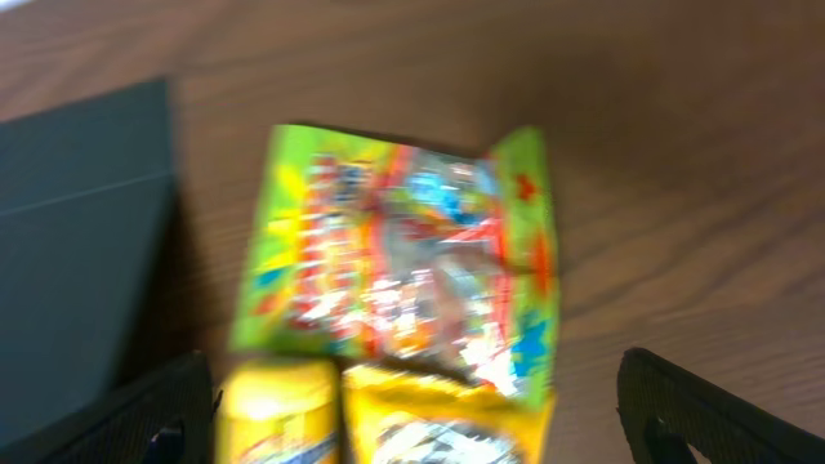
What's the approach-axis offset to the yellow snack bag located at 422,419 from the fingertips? about 8.6 centimetres
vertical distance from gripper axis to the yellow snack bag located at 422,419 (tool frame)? 10.9 centimetres down
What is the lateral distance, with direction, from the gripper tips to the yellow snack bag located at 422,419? 0.6 centimetres right
